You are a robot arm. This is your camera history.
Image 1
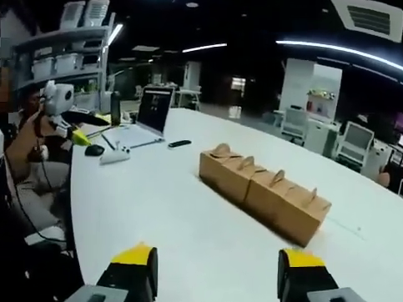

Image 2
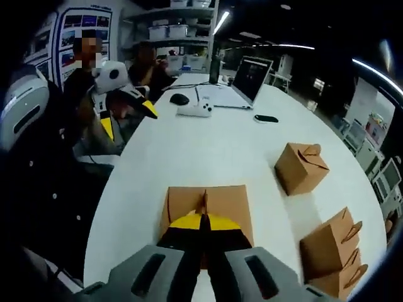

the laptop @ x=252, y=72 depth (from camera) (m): 0.576
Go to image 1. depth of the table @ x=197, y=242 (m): 0.316
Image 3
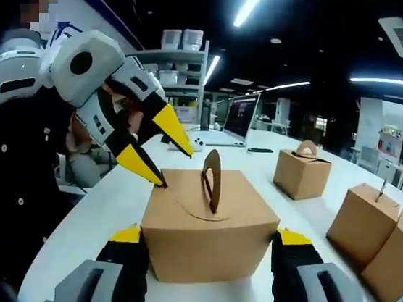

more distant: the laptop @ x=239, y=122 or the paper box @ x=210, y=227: laptop
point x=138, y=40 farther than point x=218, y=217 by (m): 2.296
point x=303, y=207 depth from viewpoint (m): 0.231
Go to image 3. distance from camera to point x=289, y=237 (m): 0.076
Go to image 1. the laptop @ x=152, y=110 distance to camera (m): 0.928
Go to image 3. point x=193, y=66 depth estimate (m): 3.465
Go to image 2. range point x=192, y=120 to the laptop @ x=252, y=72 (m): 0.441
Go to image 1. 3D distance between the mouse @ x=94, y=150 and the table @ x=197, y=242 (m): 0.590
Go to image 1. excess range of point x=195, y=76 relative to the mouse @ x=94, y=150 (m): 5.243
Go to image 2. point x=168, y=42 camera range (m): 1.607
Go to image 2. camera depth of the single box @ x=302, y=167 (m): 0.211
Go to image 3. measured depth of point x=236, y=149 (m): 0.633
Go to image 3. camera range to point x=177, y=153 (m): 0.520
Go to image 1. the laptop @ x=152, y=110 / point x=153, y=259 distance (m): 0.922
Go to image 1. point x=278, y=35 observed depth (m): 3.233
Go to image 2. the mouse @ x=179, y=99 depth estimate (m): 0.548
